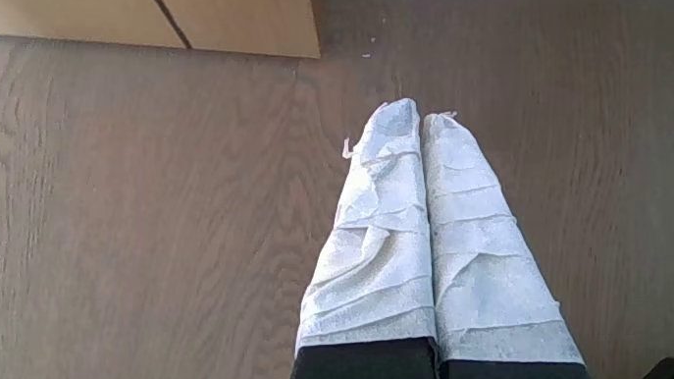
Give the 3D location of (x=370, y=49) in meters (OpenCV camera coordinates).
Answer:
(0.043, -0.177, 0.802)

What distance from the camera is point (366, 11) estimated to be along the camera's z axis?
0.81 meters

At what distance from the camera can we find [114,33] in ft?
2.50

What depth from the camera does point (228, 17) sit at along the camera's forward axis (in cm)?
69.0

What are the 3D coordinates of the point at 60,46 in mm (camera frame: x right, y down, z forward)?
(-351, -181, 810)

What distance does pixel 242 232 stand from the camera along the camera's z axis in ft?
2.48

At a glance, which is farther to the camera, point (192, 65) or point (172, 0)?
point (192, 65)

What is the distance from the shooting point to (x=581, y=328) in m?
0.72

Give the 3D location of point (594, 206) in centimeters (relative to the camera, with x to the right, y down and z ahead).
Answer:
(30.4, 2.0, 74.9)

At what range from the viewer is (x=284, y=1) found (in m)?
0.64

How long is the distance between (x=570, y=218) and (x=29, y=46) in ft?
2.30

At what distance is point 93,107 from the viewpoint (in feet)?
2.60

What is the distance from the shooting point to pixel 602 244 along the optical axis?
2.424ft

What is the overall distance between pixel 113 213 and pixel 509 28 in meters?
0.54

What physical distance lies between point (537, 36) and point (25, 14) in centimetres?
61.6

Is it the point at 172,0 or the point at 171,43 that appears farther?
the point at 171,43

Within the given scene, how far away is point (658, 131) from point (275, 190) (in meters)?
0.47

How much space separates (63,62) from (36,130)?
92mm

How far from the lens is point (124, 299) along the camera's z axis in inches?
29.24

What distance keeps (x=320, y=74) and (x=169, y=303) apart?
1.073ft

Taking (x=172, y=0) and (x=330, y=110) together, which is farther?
(x=330, y=110)
